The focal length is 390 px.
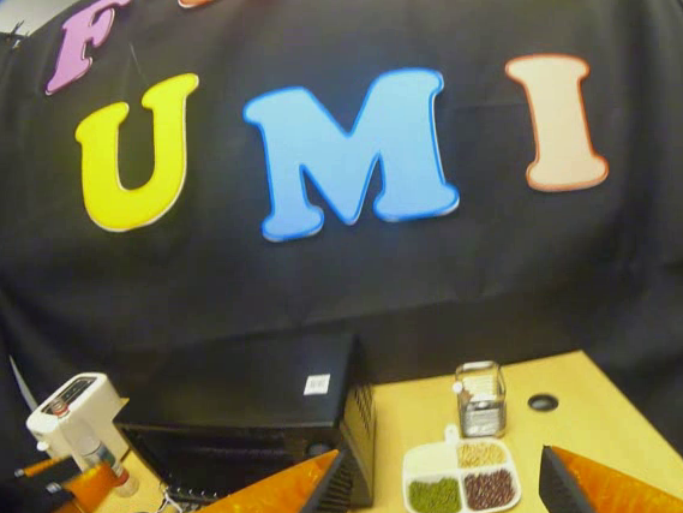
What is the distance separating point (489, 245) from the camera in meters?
0.65

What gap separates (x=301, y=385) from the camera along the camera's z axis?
1.504 ft

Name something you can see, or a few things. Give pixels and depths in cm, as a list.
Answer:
- oven (244, 406): 42.9 cm
- small metal holder (480, 398): 51.8 cm

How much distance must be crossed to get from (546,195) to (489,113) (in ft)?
0.66

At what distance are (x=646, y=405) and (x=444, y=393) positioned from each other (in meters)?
0.48

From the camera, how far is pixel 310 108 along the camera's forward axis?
2.090ft

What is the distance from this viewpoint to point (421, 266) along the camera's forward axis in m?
0.67

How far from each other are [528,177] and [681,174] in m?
0.35

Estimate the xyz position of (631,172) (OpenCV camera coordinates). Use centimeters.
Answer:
(54.9, -20.9, 58.1)

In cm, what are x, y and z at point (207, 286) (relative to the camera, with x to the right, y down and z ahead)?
(-26.3, 5.8, 71.4)

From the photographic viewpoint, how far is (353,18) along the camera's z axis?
0.60 meters

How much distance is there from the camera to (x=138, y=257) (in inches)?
27.97

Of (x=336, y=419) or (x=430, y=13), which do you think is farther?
(x=430, y=13)

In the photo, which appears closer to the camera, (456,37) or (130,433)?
(130,433)

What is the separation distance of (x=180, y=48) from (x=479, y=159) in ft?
2.15

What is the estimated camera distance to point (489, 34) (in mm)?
577

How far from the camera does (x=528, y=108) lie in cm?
59.4

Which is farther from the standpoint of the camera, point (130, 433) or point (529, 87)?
point (529, 87)
